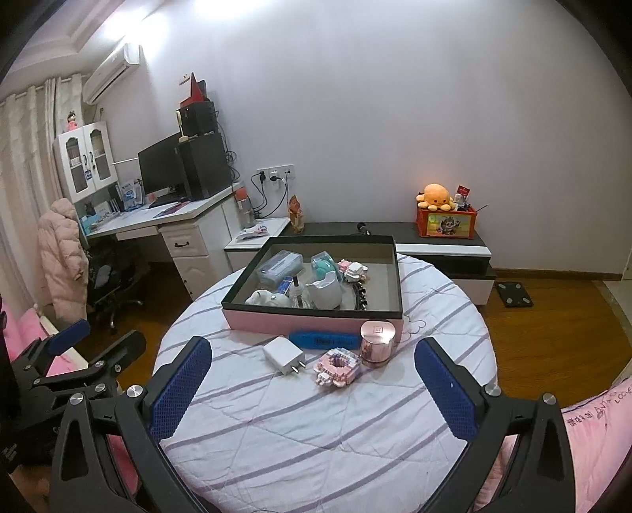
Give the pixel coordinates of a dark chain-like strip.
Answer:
(360,296)

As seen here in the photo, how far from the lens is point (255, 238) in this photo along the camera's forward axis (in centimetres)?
138.6

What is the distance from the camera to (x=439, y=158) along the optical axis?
1146 millimetres

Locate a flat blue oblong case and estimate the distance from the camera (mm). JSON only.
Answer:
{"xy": [324, 340], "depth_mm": 340}

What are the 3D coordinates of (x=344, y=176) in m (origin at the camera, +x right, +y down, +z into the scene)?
(0.195, -0.554, 1.353)

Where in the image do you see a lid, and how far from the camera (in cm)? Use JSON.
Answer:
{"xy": [377, 338], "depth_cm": 28.5}

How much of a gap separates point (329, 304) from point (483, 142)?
139.4 cm

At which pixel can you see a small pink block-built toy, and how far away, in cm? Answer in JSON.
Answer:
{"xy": [338, 368], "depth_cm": 28.8}

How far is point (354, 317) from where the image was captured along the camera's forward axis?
324mm

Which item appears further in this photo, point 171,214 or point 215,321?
point 171,214

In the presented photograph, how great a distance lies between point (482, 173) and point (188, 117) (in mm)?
1738

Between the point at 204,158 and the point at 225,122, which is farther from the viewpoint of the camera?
the point at 225,122

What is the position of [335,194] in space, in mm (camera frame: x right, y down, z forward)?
(151, -461, 1428)

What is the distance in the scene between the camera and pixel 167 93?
121.5 cm

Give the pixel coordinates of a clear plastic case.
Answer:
(279,267)

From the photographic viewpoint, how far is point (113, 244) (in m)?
1.487

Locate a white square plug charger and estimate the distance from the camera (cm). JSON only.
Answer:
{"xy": [283, 354], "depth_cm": 32.2}

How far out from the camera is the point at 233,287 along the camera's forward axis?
411mm

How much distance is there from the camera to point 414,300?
1.292 feet

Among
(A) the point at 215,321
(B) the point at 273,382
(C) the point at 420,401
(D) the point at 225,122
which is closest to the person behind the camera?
(C) the point at 420,401

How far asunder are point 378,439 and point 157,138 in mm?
2172

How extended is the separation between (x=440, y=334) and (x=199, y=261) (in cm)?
125.1

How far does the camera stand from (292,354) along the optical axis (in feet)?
1.052
